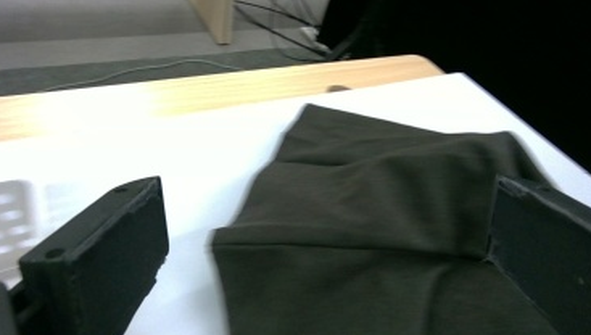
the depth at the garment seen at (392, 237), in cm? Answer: 21 cm.
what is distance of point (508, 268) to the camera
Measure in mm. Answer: 83 mm.
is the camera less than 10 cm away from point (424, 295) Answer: Nope.
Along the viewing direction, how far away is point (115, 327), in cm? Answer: 7 cm.
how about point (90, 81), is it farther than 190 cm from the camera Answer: Nope.
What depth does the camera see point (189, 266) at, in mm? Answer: 283 mm.
